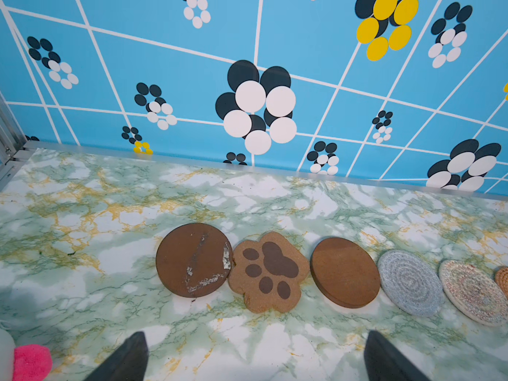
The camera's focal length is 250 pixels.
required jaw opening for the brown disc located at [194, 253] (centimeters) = 11
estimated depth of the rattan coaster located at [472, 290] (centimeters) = 41
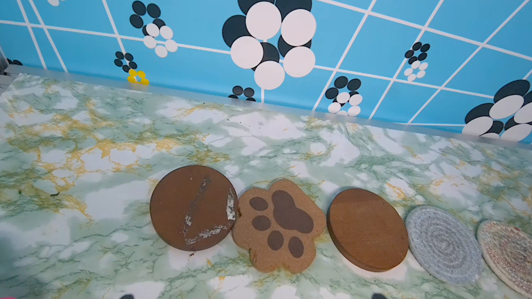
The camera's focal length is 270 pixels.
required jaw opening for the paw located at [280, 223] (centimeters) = 11
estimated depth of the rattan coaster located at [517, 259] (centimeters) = 38
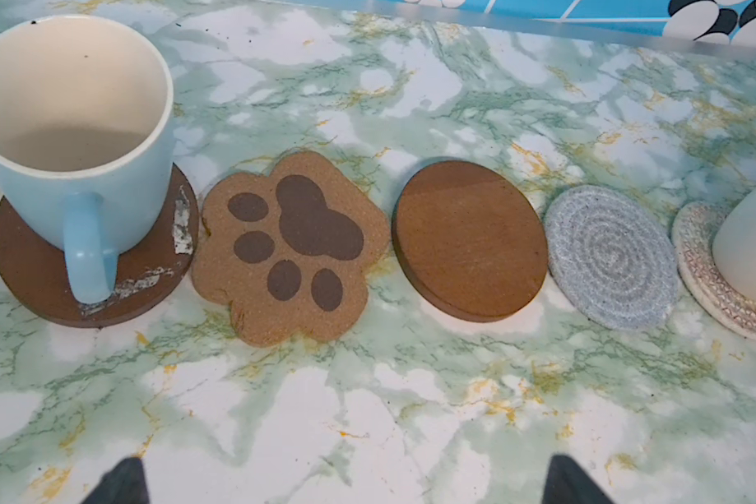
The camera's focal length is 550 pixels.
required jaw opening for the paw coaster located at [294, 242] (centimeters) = 12
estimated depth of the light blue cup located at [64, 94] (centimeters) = 28
